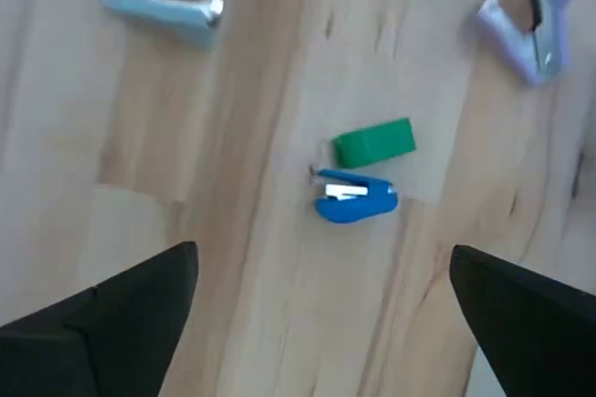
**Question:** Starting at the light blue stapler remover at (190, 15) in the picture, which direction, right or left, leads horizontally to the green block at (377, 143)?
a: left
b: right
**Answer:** b

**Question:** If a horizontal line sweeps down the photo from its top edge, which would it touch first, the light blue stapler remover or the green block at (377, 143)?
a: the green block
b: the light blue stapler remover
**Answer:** b

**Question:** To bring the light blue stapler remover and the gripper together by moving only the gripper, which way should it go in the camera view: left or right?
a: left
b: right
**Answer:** a

